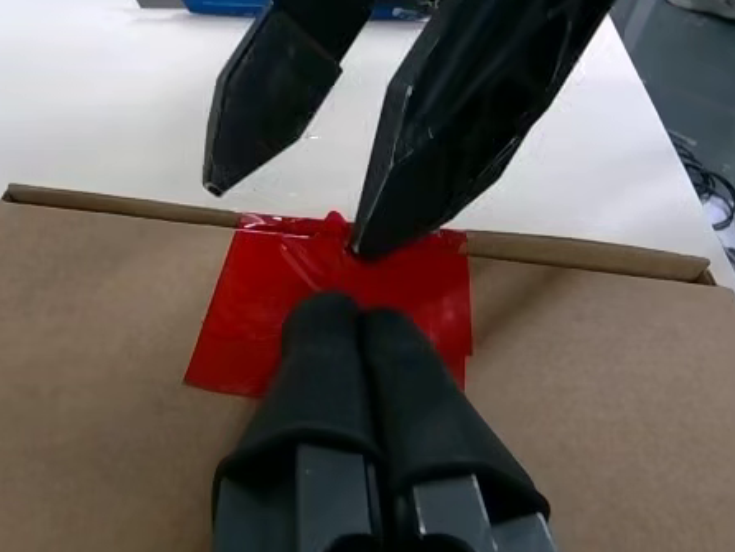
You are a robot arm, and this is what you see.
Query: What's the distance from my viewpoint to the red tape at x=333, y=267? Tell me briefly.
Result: The z-distance from the camera to the red tape at x=333, y=267 is 12.4 centimeters.
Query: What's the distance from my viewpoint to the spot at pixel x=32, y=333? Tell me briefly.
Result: The z-distance from the camera to the spot at pixel x=32, y=333 is 11.0 centimeters.
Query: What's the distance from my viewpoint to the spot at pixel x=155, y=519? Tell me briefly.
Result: The z-distance from the camera to the spot at pixel x=155, y=519 is 8.8 centimeters.
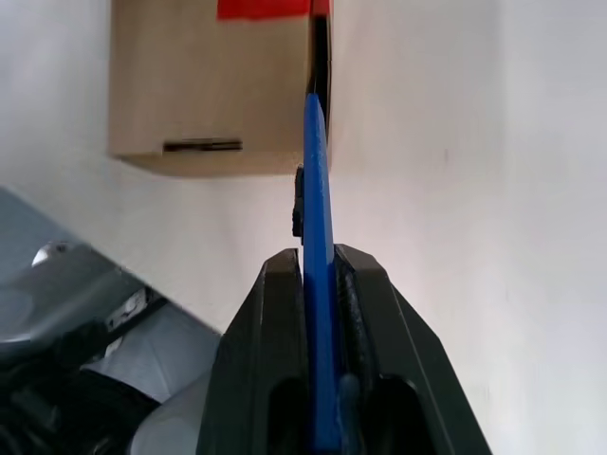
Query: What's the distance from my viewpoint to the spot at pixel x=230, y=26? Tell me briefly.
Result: The z-distance from the camera to the spot at pixel x=230, y=26 is 15.4 centimeters.
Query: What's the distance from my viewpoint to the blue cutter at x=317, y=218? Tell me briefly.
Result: The z-distance from the camera to the blue cutter at x=317, y=218 is 8.7 centimeters.
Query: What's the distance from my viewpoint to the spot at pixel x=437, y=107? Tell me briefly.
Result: The z-distance from the camera to the spot at pixel x=437, y=107 is 19.1 centimeters.
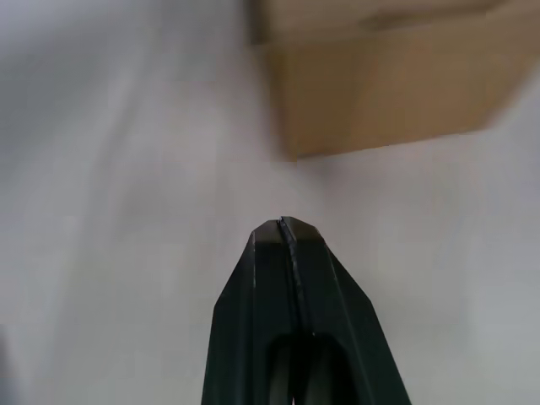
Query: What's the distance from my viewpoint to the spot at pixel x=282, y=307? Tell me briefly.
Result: The z-distance from the camera to the spot at pixel x=282, y=307 is 6.0 centimeters.
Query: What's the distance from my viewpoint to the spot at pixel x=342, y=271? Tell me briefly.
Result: The z-distance from the camera to the spot at pixel x=342, y=271 is 6.8 centimeters.
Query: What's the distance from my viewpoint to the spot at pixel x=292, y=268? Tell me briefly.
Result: The z-distance from the camera to the spot at pixel x=292, y=268 is 6.7 centimeters.
